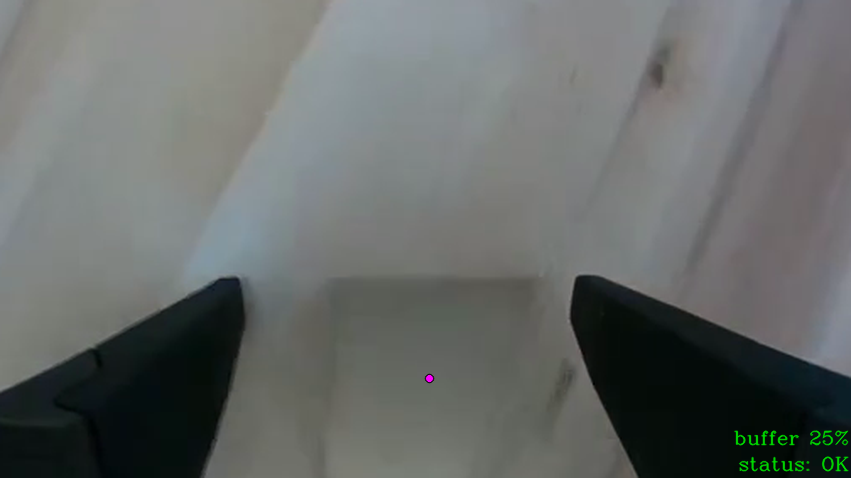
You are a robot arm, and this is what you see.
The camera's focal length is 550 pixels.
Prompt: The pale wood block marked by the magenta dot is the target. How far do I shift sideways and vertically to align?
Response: 0.5 cm right; 1.4 cm down

